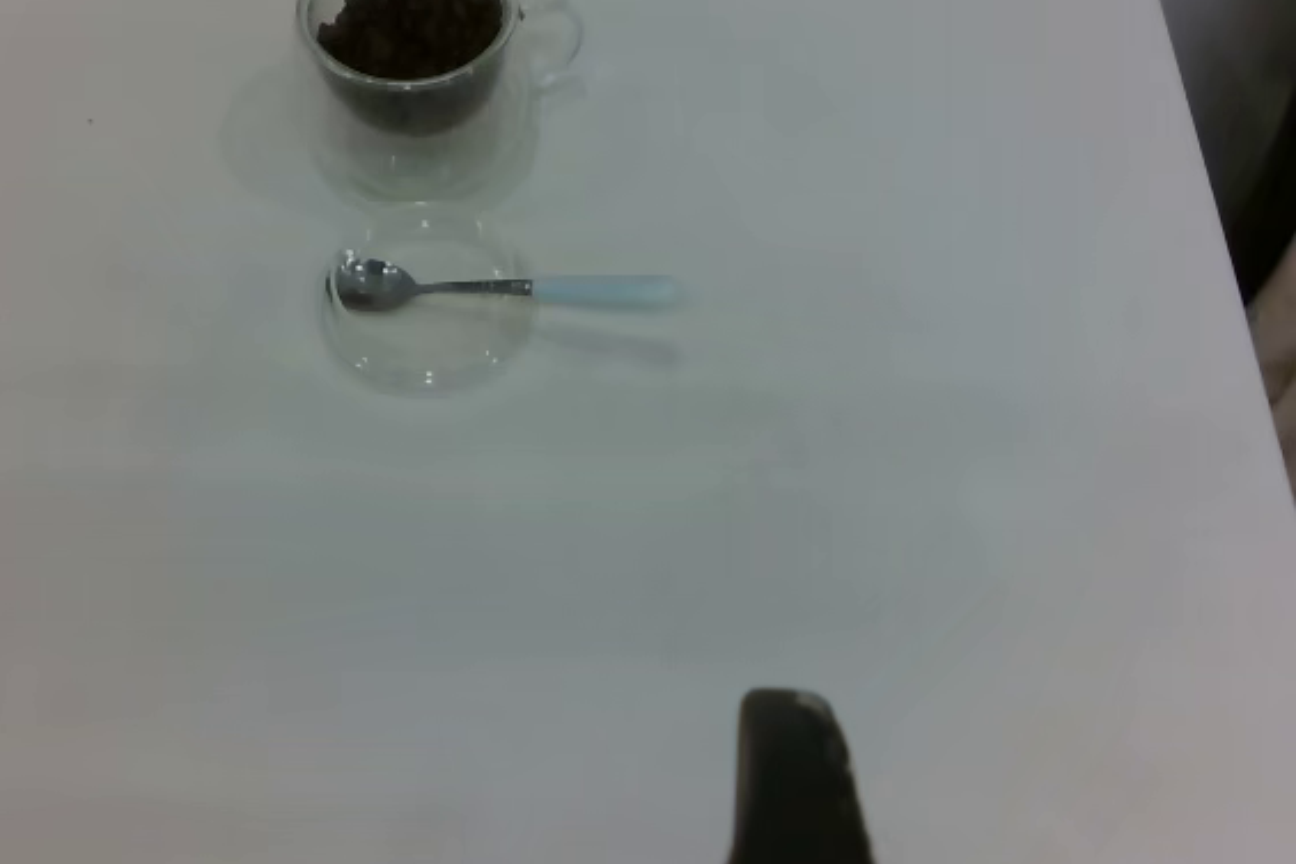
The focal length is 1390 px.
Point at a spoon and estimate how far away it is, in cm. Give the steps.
Location: (370, 285)
Opposite edges: (331, 279), (663, 305)
Apparent span = sqrt((663 - 331)**2 + (305 - 279)**2) = 333 px
Actual span ~ 13.6 cm
Distance = focal length * actual span / apparent span = 1390 * 13.6 / 333 = 56.8 cm
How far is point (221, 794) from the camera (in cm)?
46.8
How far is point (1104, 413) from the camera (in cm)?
54.7
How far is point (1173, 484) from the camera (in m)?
0.530
